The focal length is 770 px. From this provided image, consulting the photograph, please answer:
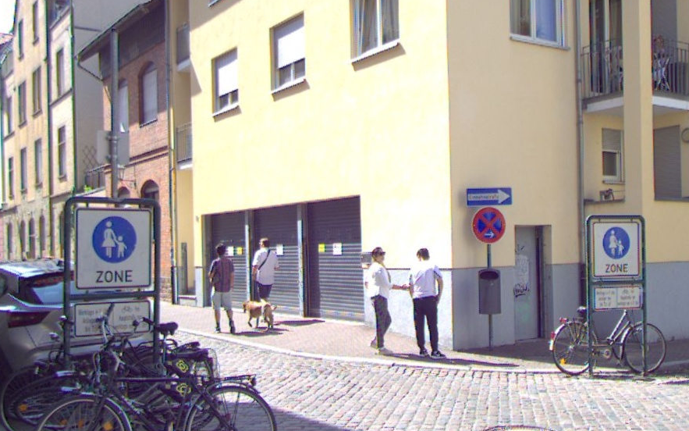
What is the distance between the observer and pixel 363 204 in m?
14.5

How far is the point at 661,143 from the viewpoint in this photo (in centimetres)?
1501

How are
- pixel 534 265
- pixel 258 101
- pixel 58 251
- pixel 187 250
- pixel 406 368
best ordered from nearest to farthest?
pixel 58 251 → pixel 406 368 → pixel 534 265 → pixel 258 101 → pixel 187 250

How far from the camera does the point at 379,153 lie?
1404 cm

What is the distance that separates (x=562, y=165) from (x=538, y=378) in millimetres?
5628

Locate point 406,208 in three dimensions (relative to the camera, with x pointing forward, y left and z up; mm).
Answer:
(13443, -1079, 124)

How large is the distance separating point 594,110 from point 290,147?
6.30 meters

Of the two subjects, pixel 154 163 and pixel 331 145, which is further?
pixel 154 163

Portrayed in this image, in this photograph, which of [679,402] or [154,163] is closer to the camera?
[679,402]

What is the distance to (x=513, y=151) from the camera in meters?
13.5

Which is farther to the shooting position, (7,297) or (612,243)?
(612,243)

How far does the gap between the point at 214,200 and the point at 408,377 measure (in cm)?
1137

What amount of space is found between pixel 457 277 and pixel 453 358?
1880mm

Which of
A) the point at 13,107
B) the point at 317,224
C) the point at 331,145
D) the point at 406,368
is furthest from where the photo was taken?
the point at 13,107

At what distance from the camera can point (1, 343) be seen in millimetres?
7711

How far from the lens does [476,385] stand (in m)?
9.15

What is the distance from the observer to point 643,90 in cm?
1355

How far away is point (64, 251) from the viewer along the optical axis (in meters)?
6.93

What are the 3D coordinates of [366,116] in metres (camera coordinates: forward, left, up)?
(14.42, -0.41, 1.76)

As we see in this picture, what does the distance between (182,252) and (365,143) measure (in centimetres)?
979

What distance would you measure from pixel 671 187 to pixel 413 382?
8.08 metres

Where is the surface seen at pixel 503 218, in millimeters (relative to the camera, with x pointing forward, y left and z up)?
(13175, -2724, -47)

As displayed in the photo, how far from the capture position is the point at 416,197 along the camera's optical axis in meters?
13.2
